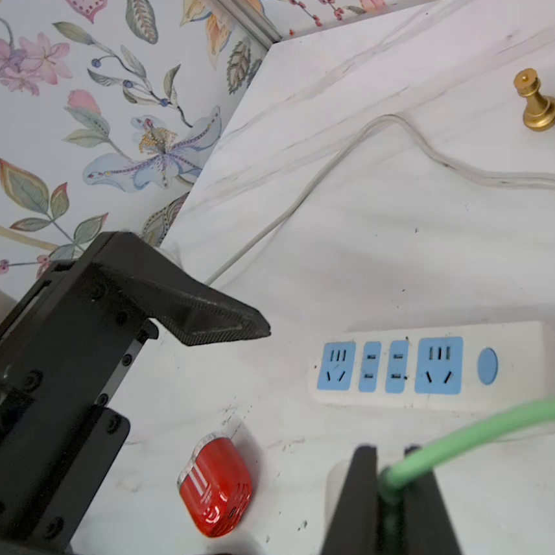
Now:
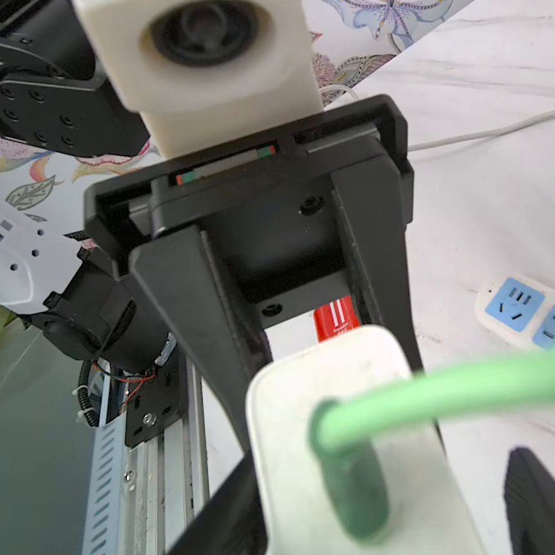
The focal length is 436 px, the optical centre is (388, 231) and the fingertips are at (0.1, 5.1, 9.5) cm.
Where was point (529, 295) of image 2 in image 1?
[344, 350]
